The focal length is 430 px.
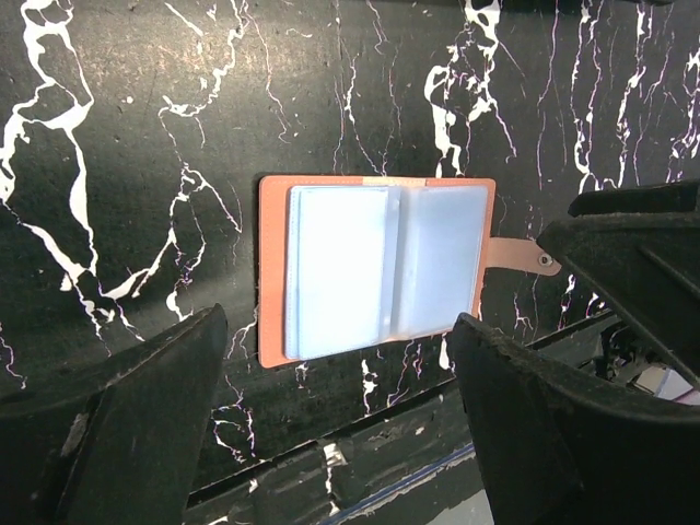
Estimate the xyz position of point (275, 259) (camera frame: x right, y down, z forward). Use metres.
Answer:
(-0.035, -0.003, 0.222)

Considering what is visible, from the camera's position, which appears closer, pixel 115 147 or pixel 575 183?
pixel 115 147

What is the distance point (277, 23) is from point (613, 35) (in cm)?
25.6

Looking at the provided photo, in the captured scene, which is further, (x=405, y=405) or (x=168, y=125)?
(x=405, y=405)

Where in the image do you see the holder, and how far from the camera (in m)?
[376,267], 0.251 m

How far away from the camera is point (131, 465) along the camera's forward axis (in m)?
0.084

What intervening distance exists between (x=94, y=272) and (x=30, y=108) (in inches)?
2.72

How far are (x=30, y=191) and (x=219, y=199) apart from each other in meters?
0.075

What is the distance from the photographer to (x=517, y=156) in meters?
0.292

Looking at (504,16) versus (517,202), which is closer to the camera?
(504,16)

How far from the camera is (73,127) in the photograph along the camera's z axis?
0.560 ft

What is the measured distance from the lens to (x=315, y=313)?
238 mm

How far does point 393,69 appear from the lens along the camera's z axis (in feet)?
0.757

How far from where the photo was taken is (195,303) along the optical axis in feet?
0.700

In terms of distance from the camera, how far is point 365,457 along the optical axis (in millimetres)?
303

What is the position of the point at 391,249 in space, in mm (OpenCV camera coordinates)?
(28, -9, 252)

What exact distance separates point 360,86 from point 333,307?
0.120 meters

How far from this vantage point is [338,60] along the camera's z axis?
215 millimetres
